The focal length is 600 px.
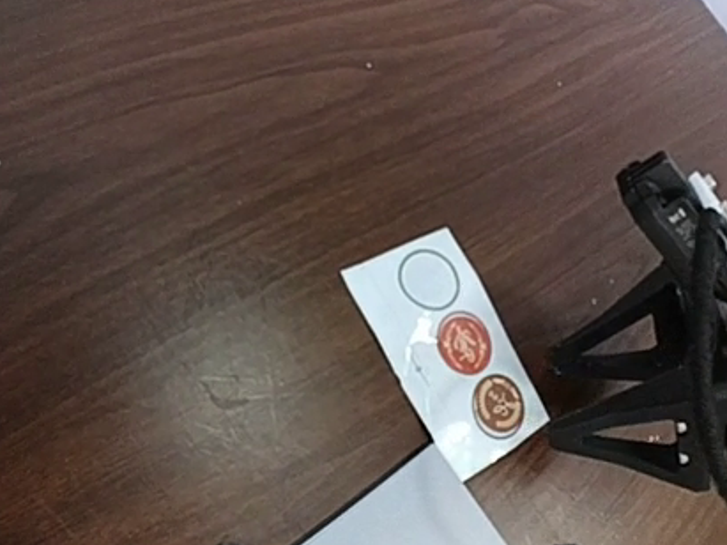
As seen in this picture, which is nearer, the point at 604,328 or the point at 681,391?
the point at 681,391

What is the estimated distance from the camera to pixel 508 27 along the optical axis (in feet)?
1.30

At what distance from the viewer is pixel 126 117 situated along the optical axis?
0.882ft

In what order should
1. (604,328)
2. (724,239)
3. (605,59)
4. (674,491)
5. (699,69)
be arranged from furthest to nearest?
(699,69) → (605,59) → (674,491) → (604,328) → (724,239)

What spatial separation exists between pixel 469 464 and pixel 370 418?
54 mm

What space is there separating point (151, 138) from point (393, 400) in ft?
0.55

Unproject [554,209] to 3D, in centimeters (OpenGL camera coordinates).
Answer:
(11.5, 3.8, -34.7)

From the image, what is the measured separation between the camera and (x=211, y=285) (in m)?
0.26

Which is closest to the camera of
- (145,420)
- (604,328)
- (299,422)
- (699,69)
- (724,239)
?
(724,239)

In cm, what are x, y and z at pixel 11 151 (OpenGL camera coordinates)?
(-16.5, 5.6, -24.2)

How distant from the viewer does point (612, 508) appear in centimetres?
28.9

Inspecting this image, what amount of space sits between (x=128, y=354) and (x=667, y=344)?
25.7 cm

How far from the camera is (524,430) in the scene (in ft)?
0.94

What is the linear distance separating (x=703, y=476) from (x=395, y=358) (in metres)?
0.15

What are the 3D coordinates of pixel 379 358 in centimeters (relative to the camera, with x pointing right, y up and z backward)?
(0.7, -4.0, -27.4)

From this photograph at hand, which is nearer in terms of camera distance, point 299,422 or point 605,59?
point 299,422

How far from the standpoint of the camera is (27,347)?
8.61 inches

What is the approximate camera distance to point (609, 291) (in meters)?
0.34

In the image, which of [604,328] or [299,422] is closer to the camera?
[299,422]

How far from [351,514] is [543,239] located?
19.0cm

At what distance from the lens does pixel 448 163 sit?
1.079 ft

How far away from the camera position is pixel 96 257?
24.2 cm

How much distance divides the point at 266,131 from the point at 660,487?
11.78 inches
